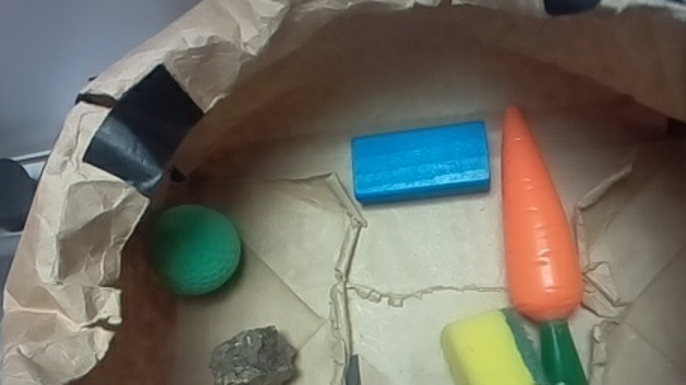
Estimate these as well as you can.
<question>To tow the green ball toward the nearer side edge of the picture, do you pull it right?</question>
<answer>no</answer>
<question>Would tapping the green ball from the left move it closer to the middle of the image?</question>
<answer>yes</answer>
